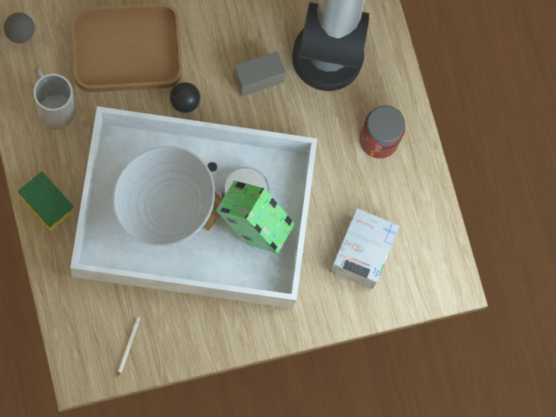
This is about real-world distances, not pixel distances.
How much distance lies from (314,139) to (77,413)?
1073 mm

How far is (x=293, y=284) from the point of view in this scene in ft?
9.802

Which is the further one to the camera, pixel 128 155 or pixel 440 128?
pixel 440 128

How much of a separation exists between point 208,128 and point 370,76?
0.338 meters

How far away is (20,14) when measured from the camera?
122.13 inches

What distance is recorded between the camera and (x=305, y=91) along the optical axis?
3.158 meters

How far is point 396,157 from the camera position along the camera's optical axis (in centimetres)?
313.9

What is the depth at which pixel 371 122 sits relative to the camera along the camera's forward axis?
9.976 feet

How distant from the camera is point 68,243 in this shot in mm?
3052

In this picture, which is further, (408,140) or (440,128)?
(440,128)

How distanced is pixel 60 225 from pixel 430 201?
678 millimetres

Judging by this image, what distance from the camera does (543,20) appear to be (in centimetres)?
411.6

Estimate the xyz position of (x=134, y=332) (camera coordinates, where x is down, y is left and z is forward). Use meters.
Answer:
(0.220, 0.256, 3.014)

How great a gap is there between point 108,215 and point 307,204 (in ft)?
1.189

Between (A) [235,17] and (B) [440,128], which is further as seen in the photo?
(B) [440,128]

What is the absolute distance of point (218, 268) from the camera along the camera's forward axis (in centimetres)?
305.8

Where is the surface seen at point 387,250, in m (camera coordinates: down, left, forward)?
(0.075, -0.195, 3.024)
